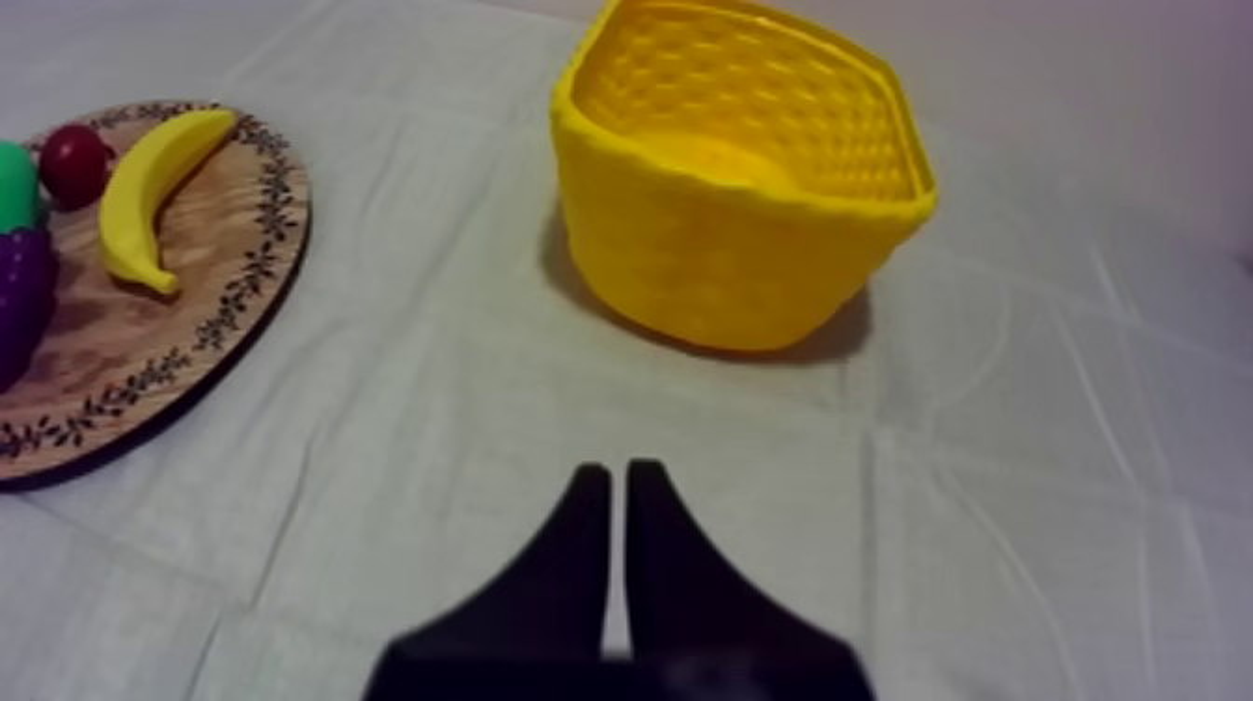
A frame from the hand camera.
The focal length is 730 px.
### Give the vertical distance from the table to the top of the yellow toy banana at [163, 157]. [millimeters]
36

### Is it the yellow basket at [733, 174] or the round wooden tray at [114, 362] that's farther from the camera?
yellow basket

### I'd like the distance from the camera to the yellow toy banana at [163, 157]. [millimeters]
337

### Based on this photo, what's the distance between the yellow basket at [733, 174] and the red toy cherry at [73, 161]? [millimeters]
423

